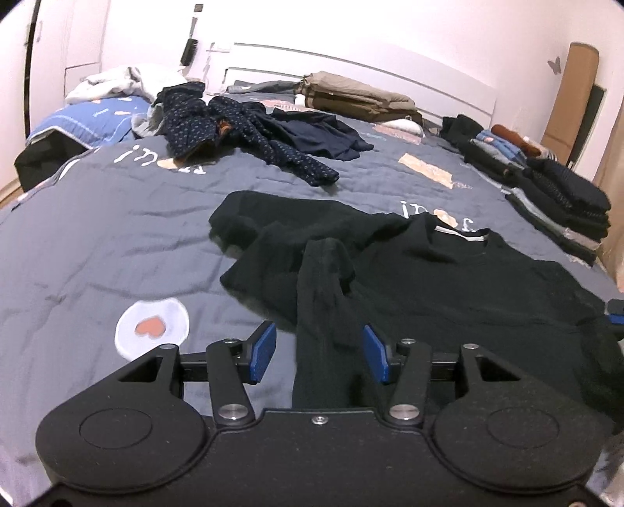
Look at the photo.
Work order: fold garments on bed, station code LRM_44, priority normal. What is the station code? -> LRM_44
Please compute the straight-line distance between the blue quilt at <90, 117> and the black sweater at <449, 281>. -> 0.95 m
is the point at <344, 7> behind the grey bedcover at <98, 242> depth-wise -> yes
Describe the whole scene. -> A bed with a grey patterned cover stands in a room with white walls, and a black top is spread out near the front. Folded clothes are stacked at the right and near the headboard, while a dark spotted garment lies loosely towards the back. A black gripper with blue finger pads is in the foreground.
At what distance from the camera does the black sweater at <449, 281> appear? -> 0.37 m
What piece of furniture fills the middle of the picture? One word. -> Bed
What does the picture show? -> A robot gripper with blue-tipped fingers faces a bed with a grey cover, where a black long-sleeved top lies among piles of other clothes.
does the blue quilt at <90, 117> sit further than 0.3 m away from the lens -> yes
